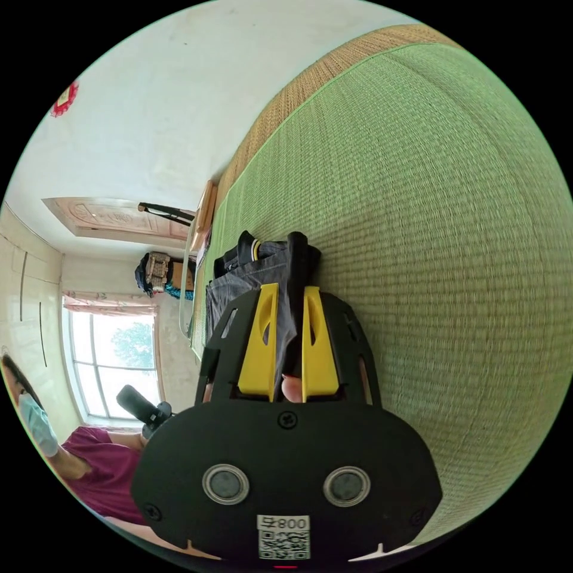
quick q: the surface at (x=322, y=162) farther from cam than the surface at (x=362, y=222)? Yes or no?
yes

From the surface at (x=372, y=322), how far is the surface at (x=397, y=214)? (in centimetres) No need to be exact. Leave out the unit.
10

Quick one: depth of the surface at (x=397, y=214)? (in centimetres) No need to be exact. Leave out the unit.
12

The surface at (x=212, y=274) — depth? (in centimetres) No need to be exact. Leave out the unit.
66

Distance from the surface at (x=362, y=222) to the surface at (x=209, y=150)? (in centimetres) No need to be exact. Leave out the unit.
89

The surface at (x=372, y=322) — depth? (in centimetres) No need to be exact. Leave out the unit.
13

